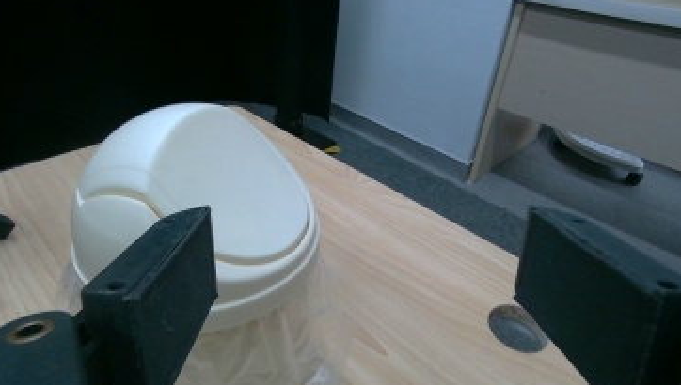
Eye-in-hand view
Find the bin. Give the pixel, then the depth in millimetres.

x=234, y=201, 198 mm

Work out which of the point at x=354, y=44 and the point at x=452, y=357 is closer to the camera.

The point at x=452, y=357

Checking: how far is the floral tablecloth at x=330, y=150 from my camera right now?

No floral tablecloth in view

Which sits further from the lens, the point at x=523, y=220 or the point at x=153, y=166?

The point at x=523, y=220

